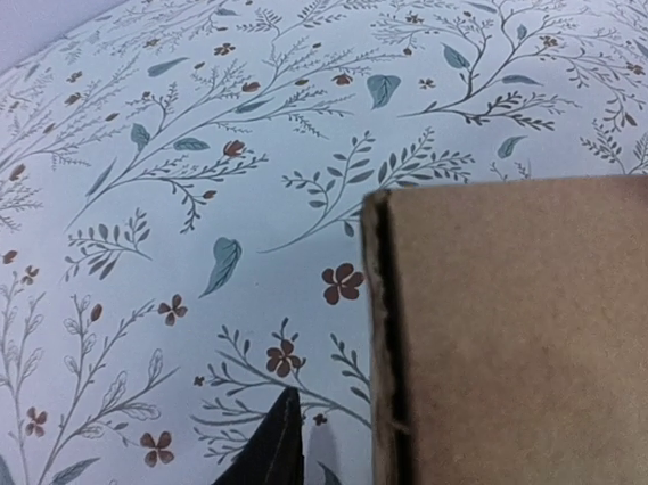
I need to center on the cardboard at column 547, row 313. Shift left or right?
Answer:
For the cardboard at column 547, row 313, it's right.
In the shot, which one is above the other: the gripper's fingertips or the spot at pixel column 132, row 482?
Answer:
In the shot, the gripper's fingertips are above the spot at pixel column 132, row 482.
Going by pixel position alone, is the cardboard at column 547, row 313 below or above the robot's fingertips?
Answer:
The cardboard at column 547, row 313 appears above the robot's fingertips in the photo.
